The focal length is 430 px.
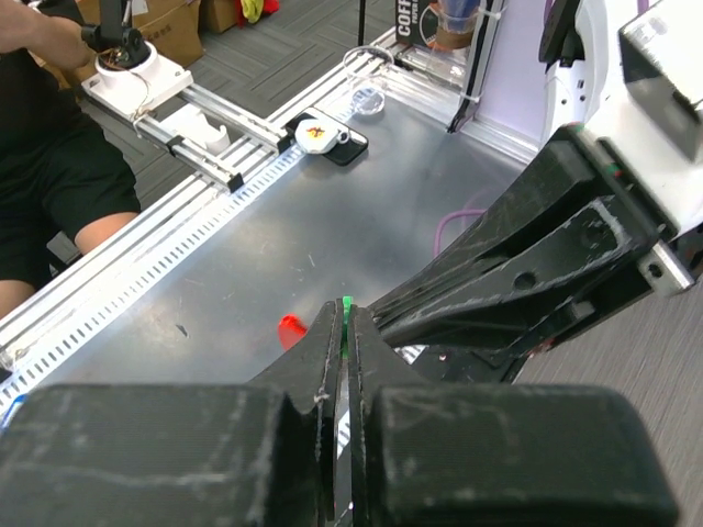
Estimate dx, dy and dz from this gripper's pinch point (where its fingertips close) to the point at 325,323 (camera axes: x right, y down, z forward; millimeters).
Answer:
(-5, -1, -28)

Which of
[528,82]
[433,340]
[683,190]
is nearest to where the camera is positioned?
[683,190]

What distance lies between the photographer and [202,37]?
2.352m

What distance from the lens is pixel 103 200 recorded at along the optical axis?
0.809 metres

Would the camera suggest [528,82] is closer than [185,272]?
No

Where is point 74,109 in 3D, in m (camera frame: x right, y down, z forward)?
(-0.587, -0.324, 0.896)

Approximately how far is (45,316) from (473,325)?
641 mm

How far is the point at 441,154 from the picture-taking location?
0.755 meters

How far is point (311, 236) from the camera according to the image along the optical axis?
26.26 inches

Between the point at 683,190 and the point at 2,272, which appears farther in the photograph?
the point at 2,272

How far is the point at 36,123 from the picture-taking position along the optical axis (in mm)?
800

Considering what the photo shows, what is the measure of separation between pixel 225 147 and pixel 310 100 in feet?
0.640

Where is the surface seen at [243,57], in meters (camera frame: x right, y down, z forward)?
(-0.575, -1.075, 2.236)

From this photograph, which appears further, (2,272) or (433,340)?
(2,272)

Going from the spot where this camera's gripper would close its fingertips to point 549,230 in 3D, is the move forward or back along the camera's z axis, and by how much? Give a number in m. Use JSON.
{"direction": "forward", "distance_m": 0.031}

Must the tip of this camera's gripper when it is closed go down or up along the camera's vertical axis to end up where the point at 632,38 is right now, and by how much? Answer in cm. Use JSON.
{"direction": "up", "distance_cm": 8.9}

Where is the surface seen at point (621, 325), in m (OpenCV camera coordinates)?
(0.365, 0.085, 0.580)

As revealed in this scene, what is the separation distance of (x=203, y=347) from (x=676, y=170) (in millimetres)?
549

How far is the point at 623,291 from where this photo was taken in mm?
183

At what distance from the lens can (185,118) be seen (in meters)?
0.806

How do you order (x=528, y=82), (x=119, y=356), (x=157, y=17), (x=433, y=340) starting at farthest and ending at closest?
1. (x=157, y=17)
2. (x=528, y=82)
3. (x=119, y=356)
4. (x=433, y=340)

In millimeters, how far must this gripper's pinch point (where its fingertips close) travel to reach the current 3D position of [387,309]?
56

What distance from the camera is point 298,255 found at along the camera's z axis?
0.650 meters

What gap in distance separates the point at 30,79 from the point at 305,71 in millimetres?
1534

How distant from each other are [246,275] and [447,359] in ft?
1.014

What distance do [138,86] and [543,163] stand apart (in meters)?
0.807

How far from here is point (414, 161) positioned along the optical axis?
747 mm
